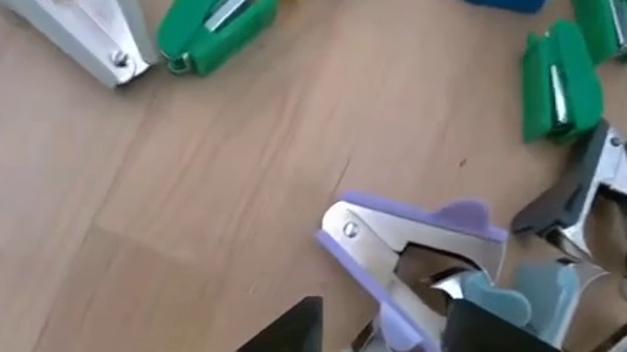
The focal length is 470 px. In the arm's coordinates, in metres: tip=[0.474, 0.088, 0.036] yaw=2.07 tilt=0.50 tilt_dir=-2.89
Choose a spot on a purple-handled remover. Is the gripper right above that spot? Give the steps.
Purple-handled remover: pixel (378, 229)
Going straight down, the gripper lands at: (375, 318)
Error right in the image ≈ 0.002 m
Error up in the image ≈ 0.025 m
Image right, in the arm's axes = (cos(yaw), sin(yaw)) = (cos(2.07), sin(2.07)) = (-0.479, 0.878)
Image up, in the arm's axes = (-sin(yaw), cos(yaw)) = (-0.878, -0.479)
Move = error right * image right + error up * image up = 0.002 * (-0.479, 0.878) + 0.025 * (-0.878, -0.479) = (-0.023, -0.010) m
Goal = tip + move = (0.474, 0.088) + (-0.023, -0.010) = (0.451, 0.078) m
Distance to move = sqrt((-0.023)^2 + (-0.010)^2) = 0.025 m
Lined up (within 0.02 m)? 0.025 >= 0.02, so no
